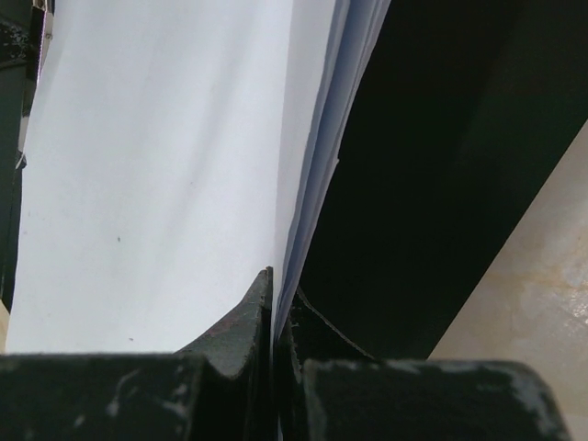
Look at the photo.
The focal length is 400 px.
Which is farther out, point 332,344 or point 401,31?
point 401,31

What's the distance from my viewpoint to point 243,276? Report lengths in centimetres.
17.5 cm

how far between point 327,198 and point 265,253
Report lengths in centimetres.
3.7 cm

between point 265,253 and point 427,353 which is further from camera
point 265,253

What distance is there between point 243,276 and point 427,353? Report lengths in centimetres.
8.1 cm

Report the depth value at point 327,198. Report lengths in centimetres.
15.0 cm

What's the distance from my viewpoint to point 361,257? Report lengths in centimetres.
14.7 cm

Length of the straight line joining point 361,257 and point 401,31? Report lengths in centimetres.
7.7 cm

